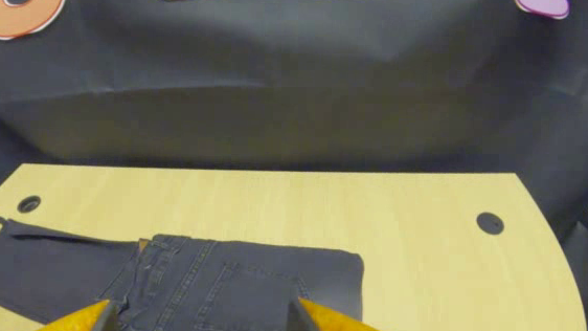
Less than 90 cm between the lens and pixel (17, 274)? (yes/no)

Yes.

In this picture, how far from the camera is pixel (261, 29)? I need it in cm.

46.0

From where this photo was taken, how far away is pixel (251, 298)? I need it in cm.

36.3

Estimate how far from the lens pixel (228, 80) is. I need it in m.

0.509

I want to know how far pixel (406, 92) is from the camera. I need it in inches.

20.6

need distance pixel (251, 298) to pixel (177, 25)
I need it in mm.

451

